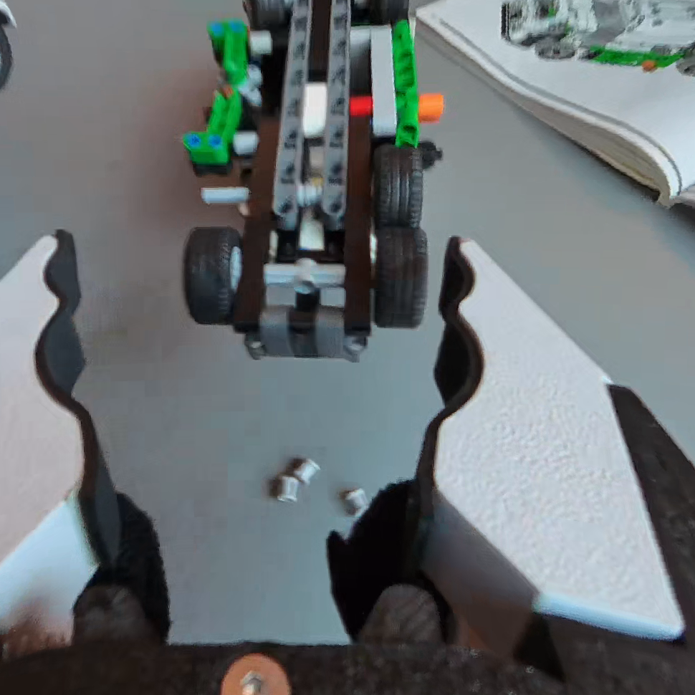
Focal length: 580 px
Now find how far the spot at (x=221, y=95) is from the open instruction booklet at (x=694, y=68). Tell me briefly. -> Just about 0.248 meters.
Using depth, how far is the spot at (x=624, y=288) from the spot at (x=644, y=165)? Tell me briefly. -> Estimated: 0.063 meters.
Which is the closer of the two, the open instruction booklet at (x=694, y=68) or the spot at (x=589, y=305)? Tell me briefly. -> Should be the spot at (x=589, y=305).
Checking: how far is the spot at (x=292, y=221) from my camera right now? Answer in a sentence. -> The camera is 0.179 meters from the spot at (x=292, y=221).
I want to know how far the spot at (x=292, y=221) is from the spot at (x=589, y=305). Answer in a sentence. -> That's roughly 0.150 meters.
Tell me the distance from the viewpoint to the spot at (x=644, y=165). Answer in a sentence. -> The camera is 0.284 meters from the spot at (x=644, y=165).
